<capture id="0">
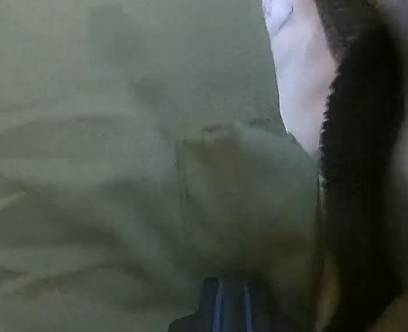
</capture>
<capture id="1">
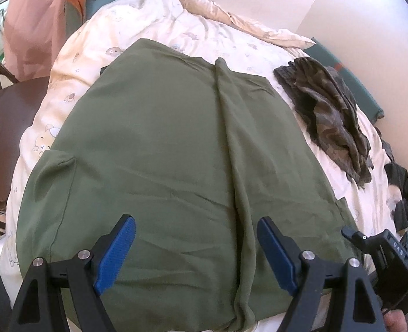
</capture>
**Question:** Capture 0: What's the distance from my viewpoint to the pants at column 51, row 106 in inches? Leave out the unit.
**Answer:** 5.8

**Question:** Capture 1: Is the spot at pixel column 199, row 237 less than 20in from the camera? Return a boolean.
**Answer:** true

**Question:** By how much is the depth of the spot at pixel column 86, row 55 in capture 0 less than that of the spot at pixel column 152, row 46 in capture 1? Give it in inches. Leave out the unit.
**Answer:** 5.8

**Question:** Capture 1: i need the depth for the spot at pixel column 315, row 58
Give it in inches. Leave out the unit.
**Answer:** 39.2

